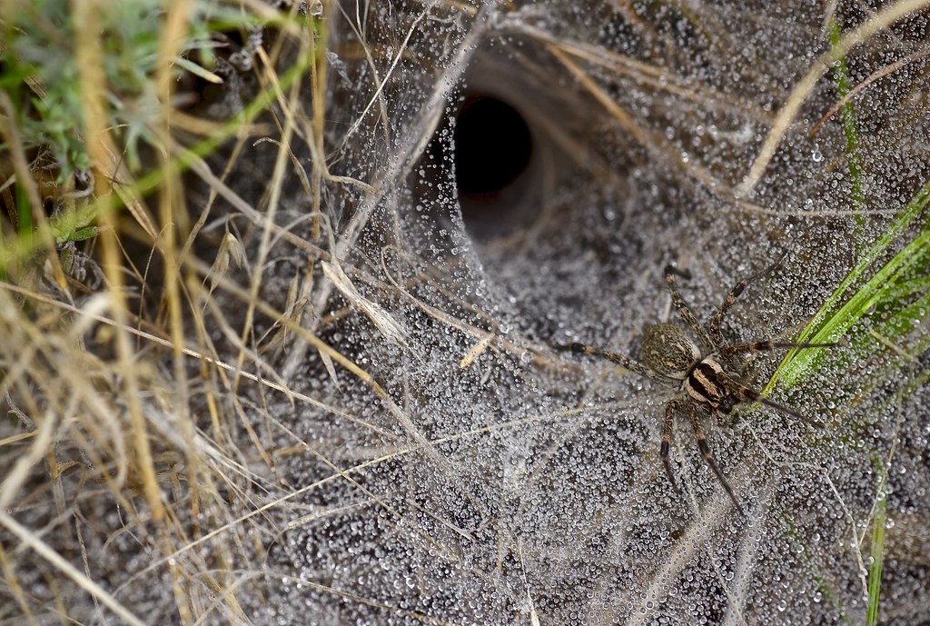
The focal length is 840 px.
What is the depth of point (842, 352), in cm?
12.3
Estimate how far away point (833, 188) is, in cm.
12.9
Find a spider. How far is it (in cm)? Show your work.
Position in the image: (698, 368)
Edge pixels: (672, 266), (739, 511)
Span in pixels = sqrt((739 - 672)^2 + (511 - 266)^2) = 254 px
Real span ≈ 4.1 cm
Distance = focal length * real span / span in pixels = 840 * 4.1 / 254 = 13.6 cm
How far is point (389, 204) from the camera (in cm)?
12.2
